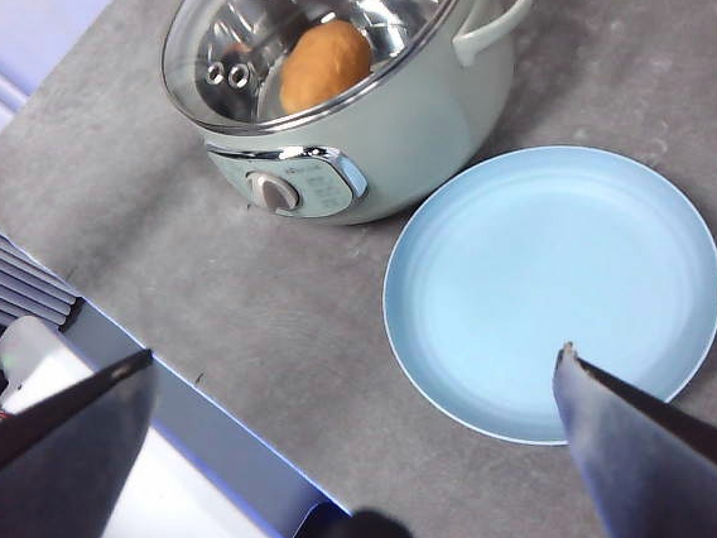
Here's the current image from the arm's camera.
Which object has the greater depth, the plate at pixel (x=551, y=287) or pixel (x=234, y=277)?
pixel (x=234, y=277)
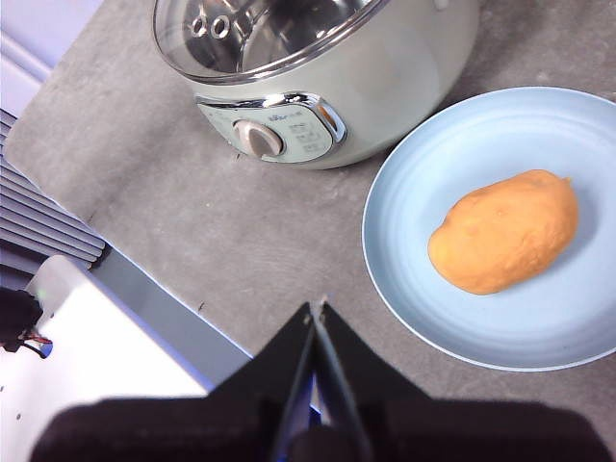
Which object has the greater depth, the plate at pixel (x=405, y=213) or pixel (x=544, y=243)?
plate at pixel (x=405, y=213)
